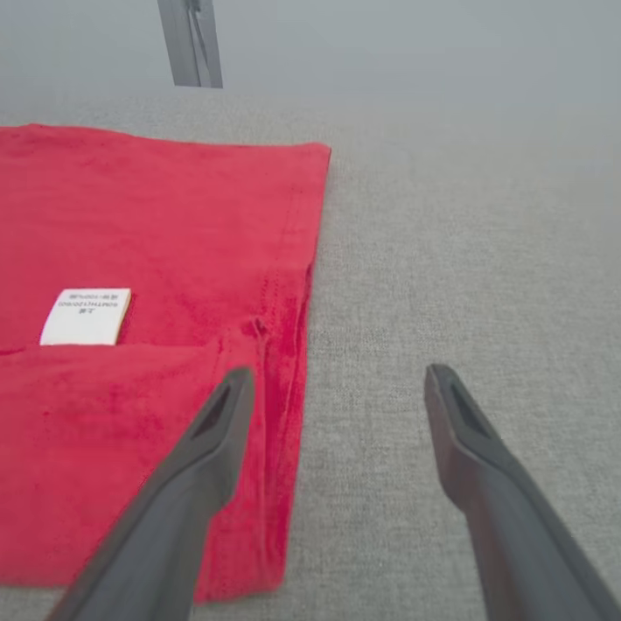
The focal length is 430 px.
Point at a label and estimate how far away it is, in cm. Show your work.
Position in the image: (87, 316)
Endpoints: (48, 317), (124, 317)
Size in the image = 124 - 48 = 76 px
Physical size ≈ 2.8 cm
Distance from the camera = focal length * physical size / size in the image = 430 * 2.8 / 76 = 15.8 cm
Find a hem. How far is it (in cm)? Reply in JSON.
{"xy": [299, 279], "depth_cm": 18.3}
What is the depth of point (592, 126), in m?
0.34
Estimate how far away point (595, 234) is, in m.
0.24
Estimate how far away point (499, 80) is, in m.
0.60
